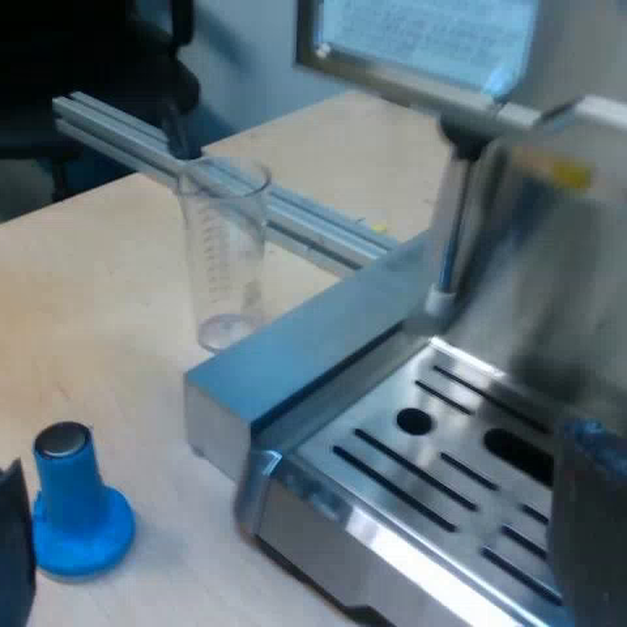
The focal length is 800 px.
Query: Width of the blue tamper greater than 95 millimetres? (Y/N)
Result: N
Query: How long is the blue tamper please? Reply in plain English.
Result: End to end, the blue tamper spans about 71 millimetres.
Query: How far does the drip tray lie from the point of view of this shot? Reply in plain English.
Result: The depth of the drip tray is 361 millimetres.
